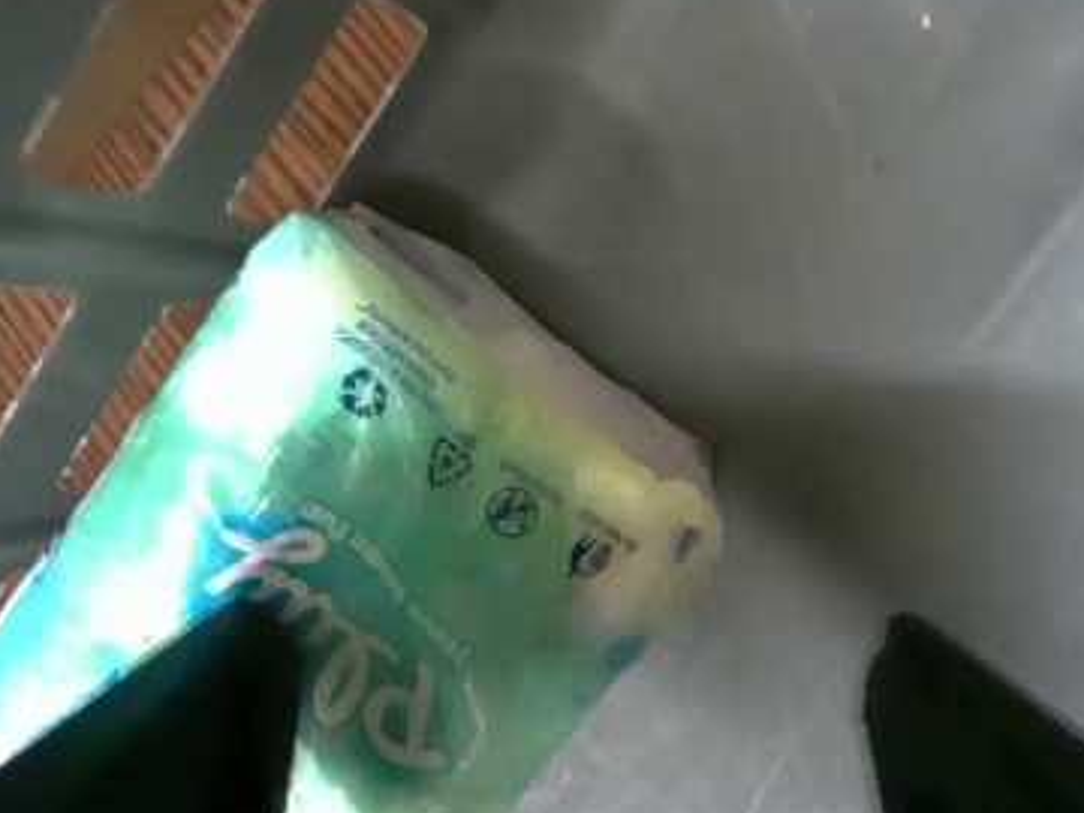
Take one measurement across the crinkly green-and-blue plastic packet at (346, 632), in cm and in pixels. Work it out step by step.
True span: about 5.0 cm
Opposite edges: (109, 469), (540, 767)
Apparent span = sqrt((540 - 109)^2 + (767 - 469)^2) = 524 px
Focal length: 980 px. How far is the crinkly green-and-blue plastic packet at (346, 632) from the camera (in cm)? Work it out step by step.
Depth = focal length * true span / apparent span = 980 * 5.0 / 524 = 9.4 cm
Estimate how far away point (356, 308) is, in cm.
8.7
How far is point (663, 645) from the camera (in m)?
0.118
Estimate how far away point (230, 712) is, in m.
0.081
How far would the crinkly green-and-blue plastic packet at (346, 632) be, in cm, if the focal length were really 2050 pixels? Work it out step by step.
Depth = focal length * true span / apparent span = 2050 * 5.0 / 524 = 19.6 cm
